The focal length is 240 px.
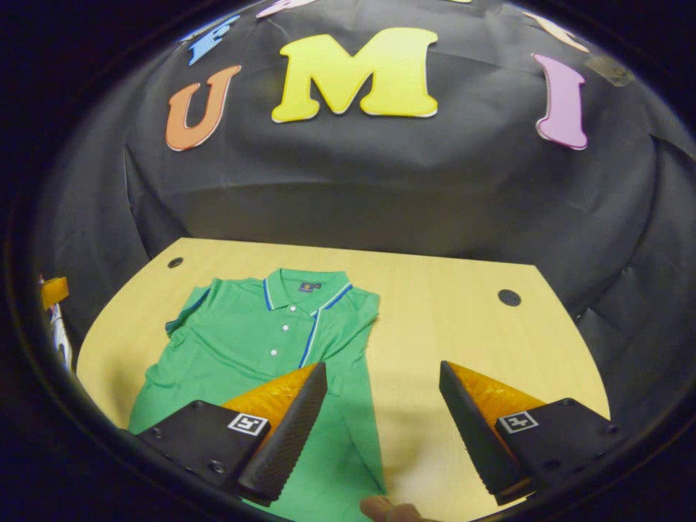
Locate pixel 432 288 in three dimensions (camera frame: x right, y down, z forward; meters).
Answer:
(0.167, 0.061, 0.437)

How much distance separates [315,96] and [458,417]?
1.921 feet

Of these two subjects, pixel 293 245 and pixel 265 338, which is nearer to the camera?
pixel 265 338

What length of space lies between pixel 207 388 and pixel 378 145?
0.566 metres

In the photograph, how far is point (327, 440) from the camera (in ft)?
0.626

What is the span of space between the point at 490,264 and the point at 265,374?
545 mm

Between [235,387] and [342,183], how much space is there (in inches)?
18.59

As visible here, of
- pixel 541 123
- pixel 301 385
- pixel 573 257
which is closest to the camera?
pixel 301 385

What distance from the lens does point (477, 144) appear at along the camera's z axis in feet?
1.175

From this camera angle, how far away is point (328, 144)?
0.432 metres

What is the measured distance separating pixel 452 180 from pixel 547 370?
0.447 meters

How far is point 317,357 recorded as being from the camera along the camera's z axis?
0.299 metres

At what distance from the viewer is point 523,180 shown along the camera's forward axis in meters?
0.369

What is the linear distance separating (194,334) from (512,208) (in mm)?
710

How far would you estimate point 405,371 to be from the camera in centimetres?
27.9

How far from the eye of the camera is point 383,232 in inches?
21.07

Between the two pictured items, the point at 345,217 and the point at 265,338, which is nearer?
the point at 265,338

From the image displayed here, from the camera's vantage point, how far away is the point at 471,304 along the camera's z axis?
0.386 metres

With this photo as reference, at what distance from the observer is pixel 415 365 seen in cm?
28.6

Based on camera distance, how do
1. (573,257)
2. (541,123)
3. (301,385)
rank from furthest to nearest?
1. (573,257)
2. (541,123)
3. (301,385)

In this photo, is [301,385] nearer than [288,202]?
Yes

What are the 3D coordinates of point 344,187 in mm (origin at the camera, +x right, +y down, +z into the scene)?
(-11, -181, 484)

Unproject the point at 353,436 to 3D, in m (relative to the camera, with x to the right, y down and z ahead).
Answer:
(-0.004, 0.225, 0.194)
